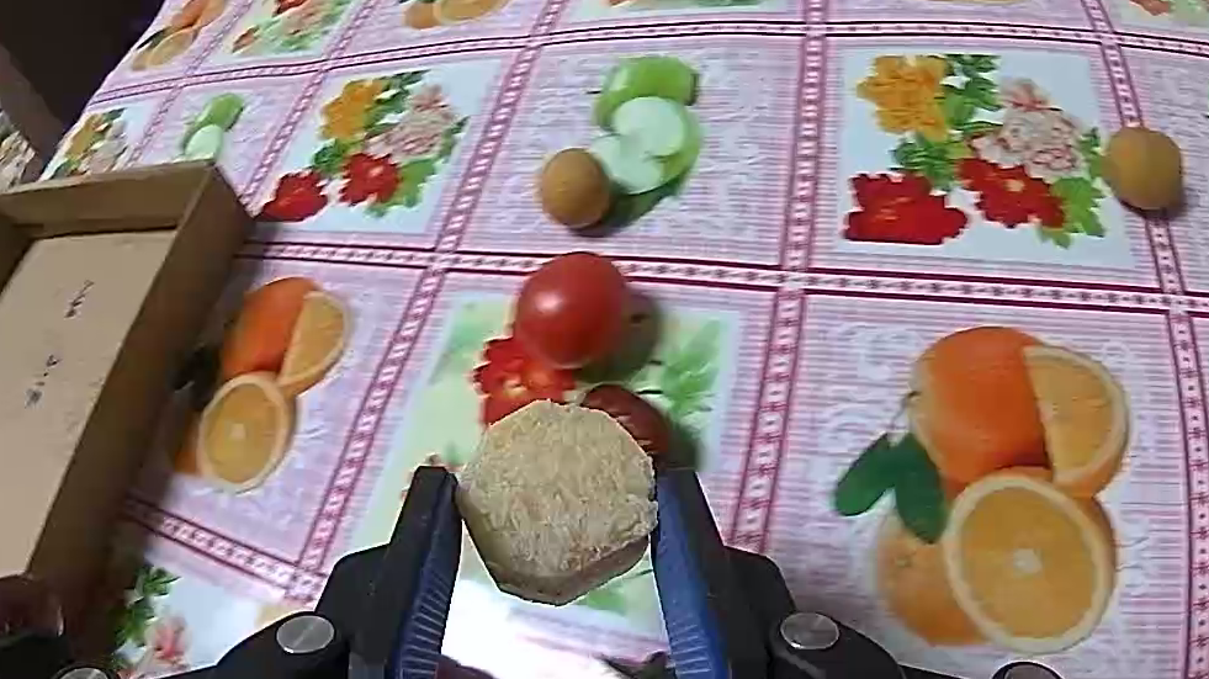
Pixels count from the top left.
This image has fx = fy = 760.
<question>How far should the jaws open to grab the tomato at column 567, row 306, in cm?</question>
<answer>about 3.1 centimeters</answer>
